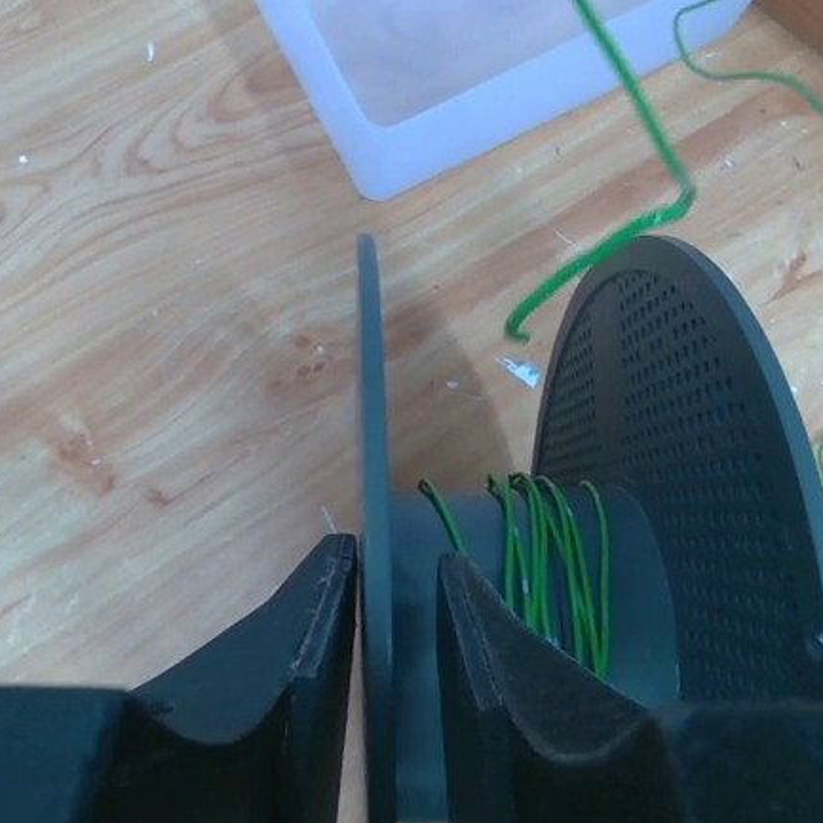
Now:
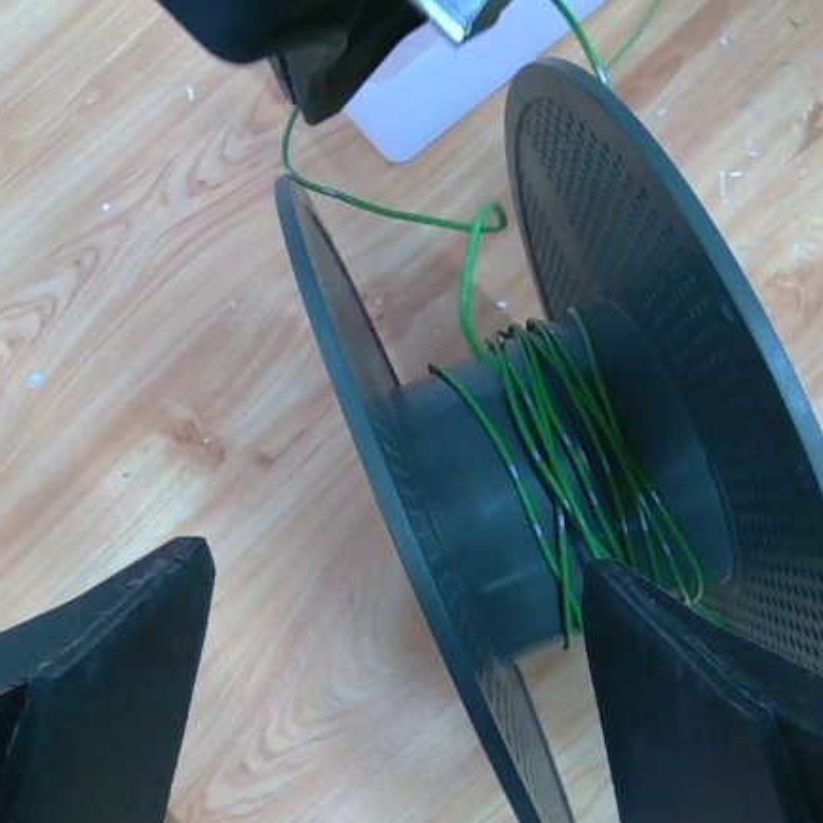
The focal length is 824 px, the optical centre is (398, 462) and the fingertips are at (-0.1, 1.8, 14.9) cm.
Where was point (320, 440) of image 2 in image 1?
[226, 489]
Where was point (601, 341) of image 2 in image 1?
[615, 540]
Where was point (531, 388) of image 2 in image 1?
[531, 571]
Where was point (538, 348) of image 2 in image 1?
[551, 526]
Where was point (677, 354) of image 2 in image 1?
[696, 589]
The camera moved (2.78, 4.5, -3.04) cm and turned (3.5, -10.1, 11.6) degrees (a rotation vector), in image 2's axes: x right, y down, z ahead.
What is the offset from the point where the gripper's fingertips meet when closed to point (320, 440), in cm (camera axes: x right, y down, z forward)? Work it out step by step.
Match in image 1: (226, 489)
Lens distortion: small
Without the rotation = (226, 489) rotated by (-3.5, 10.1, -11.6) degrees = (386, 557)
Parallax in y = 557 - 440 = 117 px
Pixels from centre = 557 - 462 = 95 px
Depth = (focal length * move down - pixels from centre * move ahead) / parallax = (824 * 4.5 - 95 * (-3.04)) / 117 = (3708 - (-288.8)) / 117 = 3996.8 / 117 = 34.2 cm
Right of the camera = (x - centre x) * depth / focal length = (320 - 398) * 34.2 / 824 = -3.2 cm
Down from the camera = (y - centre y) * depth / focal length = (440 - 462) * 34.2 / 824 = -0.9 cm
Offset = (right, down, depth) - fingertips = (-3.2, -0.9, 34.2) - (-0.1, 1.8, 14.9) = (-3.1, -2.7, 19.3) cm
Would closing now pinch that exact spot? no
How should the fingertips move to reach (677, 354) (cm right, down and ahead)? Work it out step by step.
Match in image 1: (696, 589)
Lens distortion: small
Without the rotation = (696, 589) rotated by (-3.5, 10.1, -11.6) degrees = (904, 570)
Parallax in x = 904 - 677 = 227 px
Pixels from centre = 904 - 398 = 506 px
Depth = (focal length * move right - pixels from centre * move ahead) / parallax = (824 * 2.78 - 506 * (-3.04)) / 227 = (2290.72 - (-1538.24)) / 227 = 3828.96 / 227 = 16.9 cm
Right of the camera = (x - centre x) * depth / focal length = (677 - 398) * 16.9 / 824 = 5.7 cm
Down from the camera = (y - centre y) * depth / focal length = (354 - 462) * 16.9 / 824 = -2.2 cm
Offset = (right, down, depth) - fingertips = (5.7, -2.2, 16.9) - (-0.1, 1.8, 14.9) = (5.8, -4.0, 2.0) cm
Would closing now pinch that exact spot? no
